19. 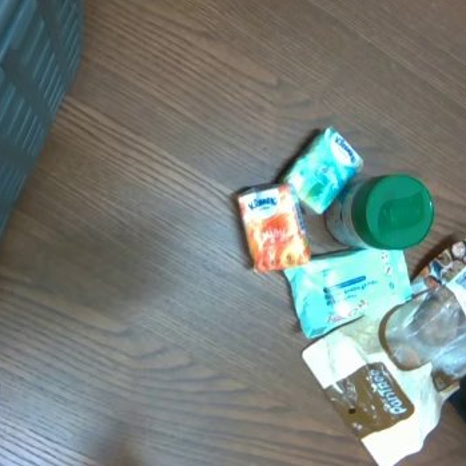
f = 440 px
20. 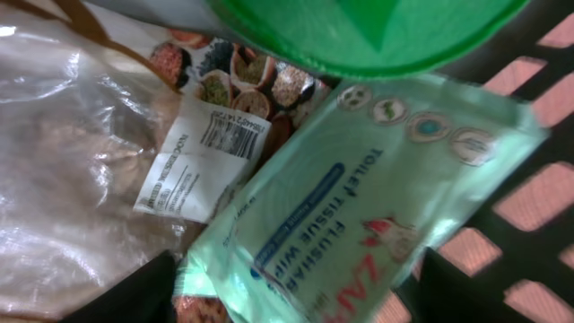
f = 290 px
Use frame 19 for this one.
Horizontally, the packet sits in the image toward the right.
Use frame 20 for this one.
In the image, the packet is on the right.
